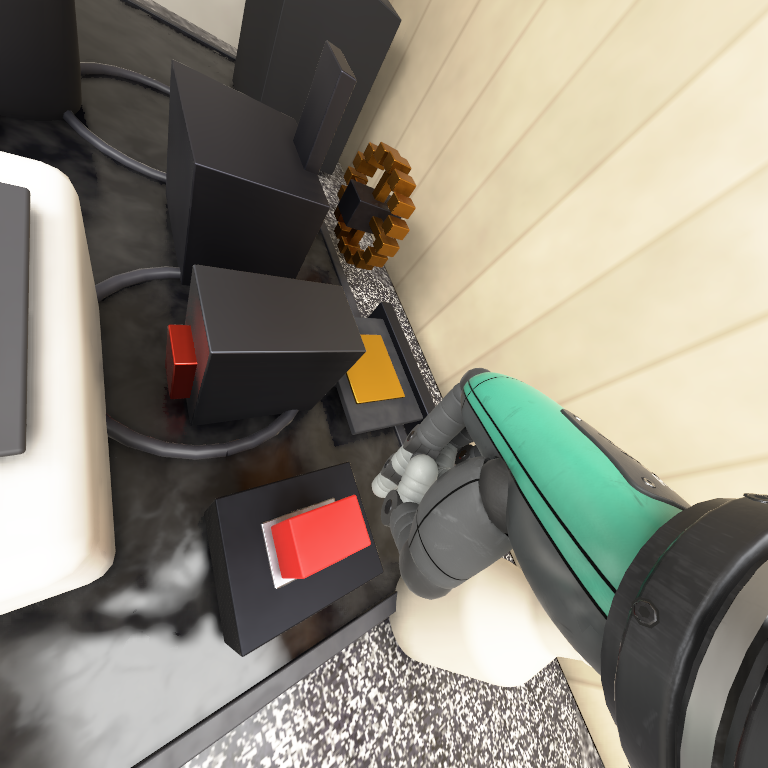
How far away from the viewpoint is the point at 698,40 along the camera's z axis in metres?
0.33

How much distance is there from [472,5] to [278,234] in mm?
551

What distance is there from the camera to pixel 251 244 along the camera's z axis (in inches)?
15.86

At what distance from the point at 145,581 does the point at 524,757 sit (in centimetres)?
51.7

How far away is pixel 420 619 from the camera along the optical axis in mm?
340

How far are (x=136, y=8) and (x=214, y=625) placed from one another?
3.744ft

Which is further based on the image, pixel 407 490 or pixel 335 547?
pixel 335 547

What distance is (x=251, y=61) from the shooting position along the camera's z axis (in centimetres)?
62.8

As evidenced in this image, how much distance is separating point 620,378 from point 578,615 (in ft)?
1.46

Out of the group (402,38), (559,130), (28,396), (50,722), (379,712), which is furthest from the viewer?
(402,38)

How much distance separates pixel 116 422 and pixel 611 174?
647 millimetres

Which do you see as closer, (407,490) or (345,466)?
(407,490)

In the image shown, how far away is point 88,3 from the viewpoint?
0.58 metres

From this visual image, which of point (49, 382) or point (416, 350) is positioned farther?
point (416, 350)

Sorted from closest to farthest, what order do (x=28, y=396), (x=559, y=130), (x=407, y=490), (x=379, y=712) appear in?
(x=407, y=490) < (x=28, y=396) < (x=379, y=712) < (x=559, y=130)

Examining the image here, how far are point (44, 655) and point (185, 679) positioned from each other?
0.10m

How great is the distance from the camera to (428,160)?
2.051 feet

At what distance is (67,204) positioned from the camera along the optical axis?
0.756 ft

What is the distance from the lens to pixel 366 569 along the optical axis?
1.021 ft

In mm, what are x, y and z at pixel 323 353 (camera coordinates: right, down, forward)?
(-59, -30, 301)

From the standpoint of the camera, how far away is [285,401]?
0.38 metres

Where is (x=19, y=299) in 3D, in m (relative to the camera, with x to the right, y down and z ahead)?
(-0.202, -0.047, 0.171)

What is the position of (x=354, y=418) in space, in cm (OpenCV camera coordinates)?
(-4.2, 4.9, 43.5)
